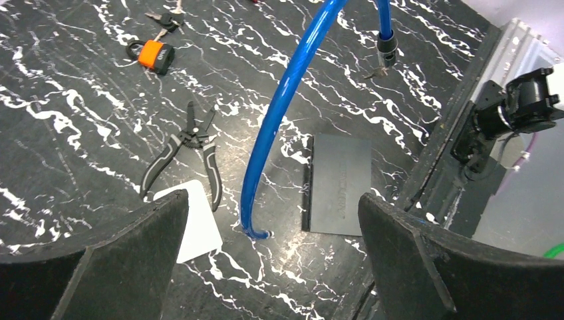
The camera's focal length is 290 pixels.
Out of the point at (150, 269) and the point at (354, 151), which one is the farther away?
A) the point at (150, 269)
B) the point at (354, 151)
B
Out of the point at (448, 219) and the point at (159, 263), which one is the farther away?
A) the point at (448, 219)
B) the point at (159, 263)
A
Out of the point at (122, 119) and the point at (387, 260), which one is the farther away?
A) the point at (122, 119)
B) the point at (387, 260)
A
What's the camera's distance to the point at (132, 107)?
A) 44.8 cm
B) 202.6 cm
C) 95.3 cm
A
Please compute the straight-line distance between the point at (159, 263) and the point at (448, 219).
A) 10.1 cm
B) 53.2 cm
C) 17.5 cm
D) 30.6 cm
B
